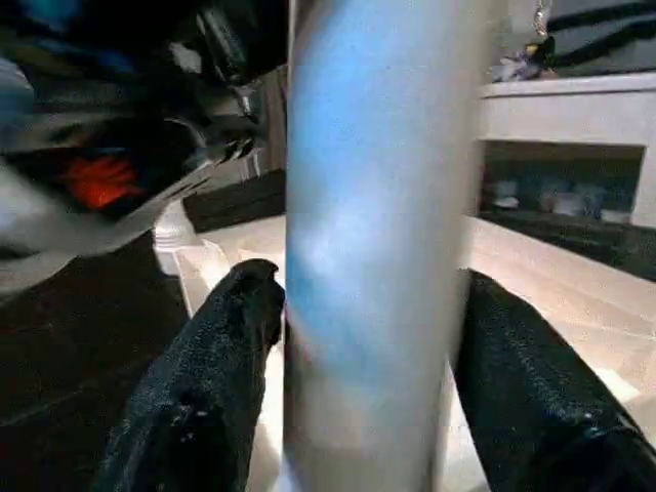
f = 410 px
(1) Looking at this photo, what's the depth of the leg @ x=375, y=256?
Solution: 81 millimetres
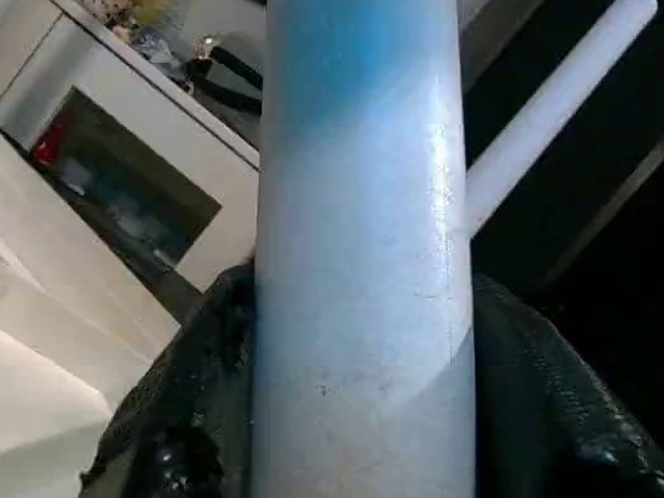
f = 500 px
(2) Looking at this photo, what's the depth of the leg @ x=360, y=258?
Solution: 83 millimetres
